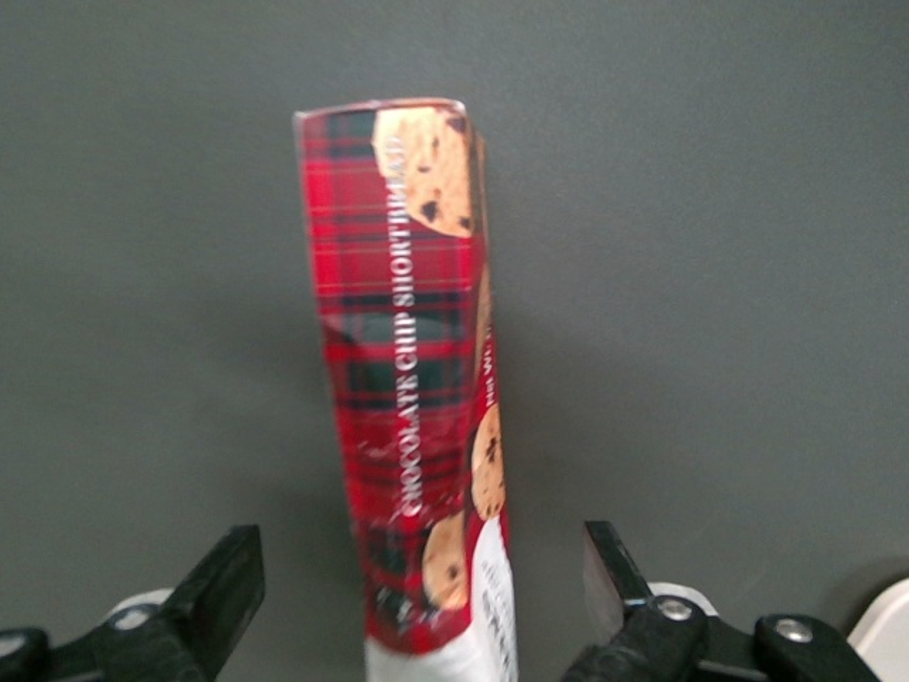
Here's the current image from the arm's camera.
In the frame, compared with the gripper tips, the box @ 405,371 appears higher.
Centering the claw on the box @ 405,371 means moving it 0.1 centimeters to the left and 5.0 centimeters up.
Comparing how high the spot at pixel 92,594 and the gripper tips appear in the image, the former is lower.
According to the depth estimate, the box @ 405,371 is 14.0 centimeters from the camera.
